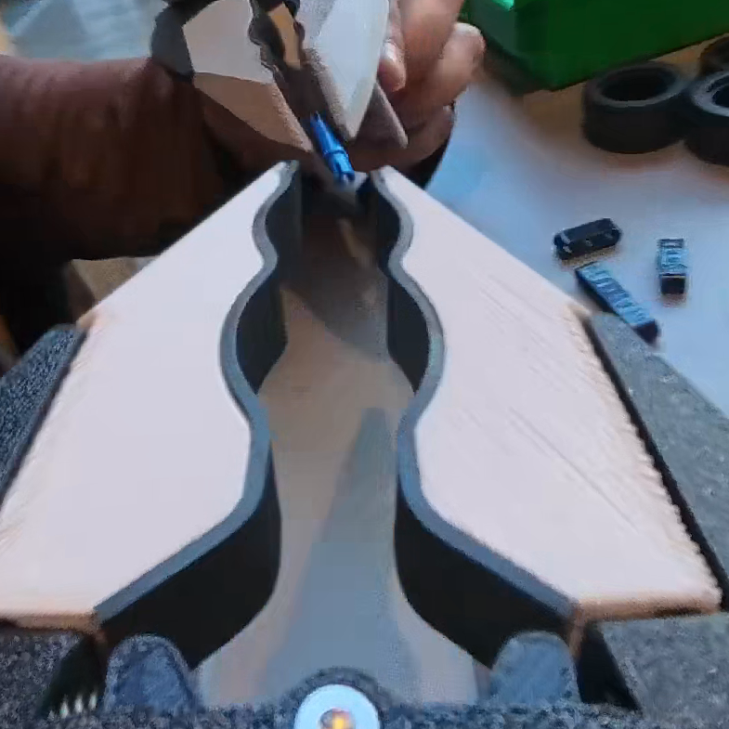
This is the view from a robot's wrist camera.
How much extra distance from the camera does the spot at pixel [322, 249] have compared with the spot at pixel [374, 579]? Tell me briefly.
Answer:
About 10.9 cm.
need distance the spot at pixel [624, 138] to the spot at pixel [322, 249]
Tell me briefly.
Answer:
Somewhere around 13.5 cm.
Check if the spot at pixel [690, 448] is closer to camera than the spot at pixel [624, 138].
Answer:
Yes
The spot at pixel [457, 516] is how far from the camera? Tell me briefly.
Answer:
Depth: 7.5 cm.
Tell me how far into the scene the spot at pixel [152, 311] sits, measured from the camera. Tell me briefly.
Answer:
Depth: 9.7 cm.
Give the depth of the spot at pixel [623, 2] relative to the camera. Tell me briefly.
Answer:
Close to 33.3 cm.
Between the spot at pixel [374, 579] and the spot at pixel [152, 311], how far is it? Answer in a sentence.
Answer:
That's roughly 12.9 cm.
Please determine how far apart the spot at pixel [457, 516] and the spot at pixel [623, 2] are. Answer in a sentence.
Answer:
It comes to 33.8 cm.
